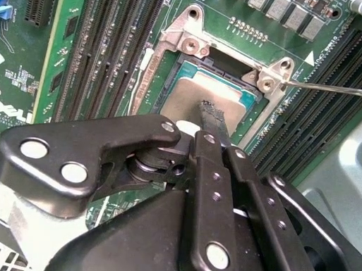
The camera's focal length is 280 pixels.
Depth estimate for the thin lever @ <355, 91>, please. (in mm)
about 107 mm
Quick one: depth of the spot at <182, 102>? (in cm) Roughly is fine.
about 16 cm
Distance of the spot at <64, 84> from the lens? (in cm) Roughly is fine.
about 15 cm
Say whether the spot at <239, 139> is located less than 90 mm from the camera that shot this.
no
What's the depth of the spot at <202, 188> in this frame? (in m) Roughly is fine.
about 0.08 m
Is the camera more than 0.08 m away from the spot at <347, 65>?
yes
